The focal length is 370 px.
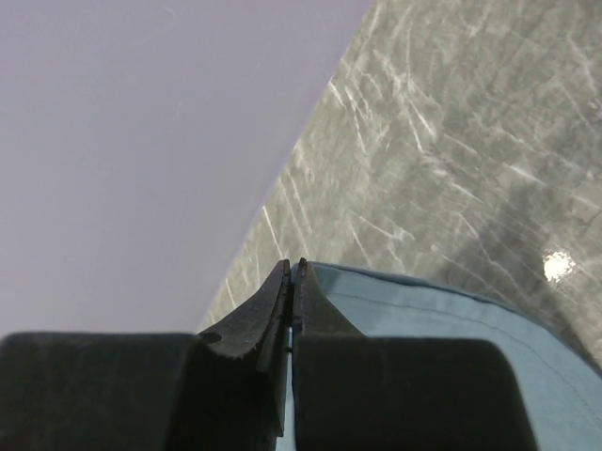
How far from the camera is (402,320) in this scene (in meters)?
0.28

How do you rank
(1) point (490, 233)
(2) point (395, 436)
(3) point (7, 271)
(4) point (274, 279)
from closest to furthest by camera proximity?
(2) point (395, 436) → (4) point (274, 279) → (1) point (490, 233) → (3) point (7, 271)

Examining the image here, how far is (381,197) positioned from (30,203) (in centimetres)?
27.0

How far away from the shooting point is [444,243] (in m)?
0.26

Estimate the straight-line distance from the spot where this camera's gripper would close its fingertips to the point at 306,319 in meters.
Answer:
0.06

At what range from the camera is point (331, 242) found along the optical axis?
1.139 ft

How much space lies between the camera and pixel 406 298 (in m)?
0.28

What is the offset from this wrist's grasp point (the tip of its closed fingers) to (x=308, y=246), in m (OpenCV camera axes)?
(0.006, 0.005, 0.223)

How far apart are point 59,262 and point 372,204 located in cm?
29.3

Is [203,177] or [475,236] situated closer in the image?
[475,236]

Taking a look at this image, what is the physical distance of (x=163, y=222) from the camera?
1.215 feet

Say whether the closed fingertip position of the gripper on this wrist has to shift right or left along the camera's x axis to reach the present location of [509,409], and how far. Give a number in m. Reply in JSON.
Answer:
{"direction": "right", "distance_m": 0.022}

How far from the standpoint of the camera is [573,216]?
19.9 cm

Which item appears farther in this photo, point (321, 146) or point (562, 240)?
point (321, 146)

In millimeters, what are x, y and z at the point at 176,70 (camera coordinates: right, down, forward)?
(-91, -105, 252)

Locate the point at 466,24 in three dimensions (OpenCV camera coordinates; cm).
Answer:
(9.9, -12.5, 22.9)

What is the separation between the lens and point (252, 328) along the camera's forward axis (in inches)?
3.17

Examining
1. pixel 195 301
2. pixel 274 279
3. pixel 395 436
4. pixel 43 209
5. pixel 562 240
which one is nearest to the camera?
pixel 395 436

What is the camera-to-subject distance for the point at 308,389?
0.03m

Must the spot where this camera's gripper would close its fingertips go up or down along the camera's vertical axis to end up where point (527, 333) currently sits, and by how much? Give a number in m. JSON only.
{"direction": "down", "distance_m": 0.048}

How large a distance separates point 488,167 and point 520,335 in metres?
0.11

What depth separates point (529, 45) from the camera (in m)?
0.20

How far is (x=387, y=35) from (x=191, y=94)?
0.15 m

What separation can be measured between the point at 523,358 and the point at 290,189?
24.9 cm

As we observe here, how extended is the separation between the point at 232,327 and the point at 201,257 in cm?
39.4

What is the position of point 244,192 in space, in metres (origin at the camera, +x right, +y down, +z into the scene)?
(-0.069, -0.034, 0.395)

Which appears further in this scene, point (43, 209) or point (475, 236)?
point (43, 209)
